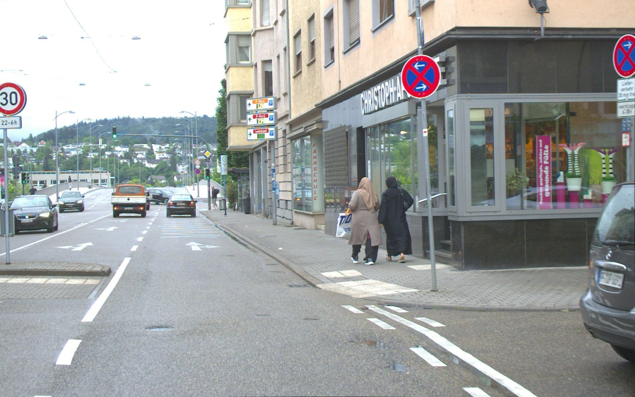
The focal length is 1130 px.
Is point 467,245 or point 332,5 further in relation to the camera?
point 332,5

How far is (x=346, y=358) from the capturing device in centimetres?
975

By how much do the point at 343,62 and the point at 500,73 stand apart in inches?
532

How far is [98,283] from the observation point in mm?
17752

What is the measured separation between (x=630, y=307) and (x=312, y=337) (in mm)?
3764

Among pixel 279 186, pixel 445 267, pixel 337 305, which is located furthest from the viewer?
pixel 279 186

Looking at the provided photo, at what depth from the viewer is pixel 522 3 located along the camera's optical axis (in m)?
18.0

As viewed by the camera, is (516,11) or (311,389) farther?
(516,11)

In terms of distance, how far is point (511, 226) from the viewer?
18.0 metres

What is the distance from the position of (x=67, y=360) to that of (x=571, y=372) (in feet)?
13.9

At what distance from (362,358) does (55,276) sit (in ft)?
33.1

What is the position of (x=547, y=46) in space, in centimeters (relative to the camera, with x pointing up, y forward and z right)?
(235, 1804, 370)

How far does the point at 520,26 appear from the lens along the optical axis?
18.0 metres

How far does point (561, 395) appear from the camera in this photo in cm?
807

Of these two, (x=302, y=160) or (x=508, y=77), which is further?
(x=302, y=160)

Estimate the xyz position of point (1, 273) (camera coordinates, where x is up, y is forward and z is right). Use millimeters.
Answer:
(-1321, 19168, -5316)

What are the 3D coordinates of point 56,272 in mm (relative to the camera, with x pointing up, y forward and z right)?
(-1330, 19368, -4421)

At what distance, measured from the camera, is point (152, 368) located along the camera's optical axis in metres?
9.34

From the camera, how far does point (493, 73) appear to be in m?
18.0

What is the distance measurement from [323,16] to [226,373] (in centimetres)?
2744

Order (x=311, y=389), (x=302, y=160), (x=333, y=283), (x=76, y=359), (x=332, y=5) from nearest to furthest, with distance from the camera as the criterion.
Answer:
(x=311, y=389) < (x=76, y=359) < (x=333, y=283) < (x=332, y=5) < (x=302, y=160)

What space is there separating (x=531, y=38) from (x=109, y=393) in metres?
11.5

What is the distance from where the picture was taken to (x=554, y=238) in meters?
18.1
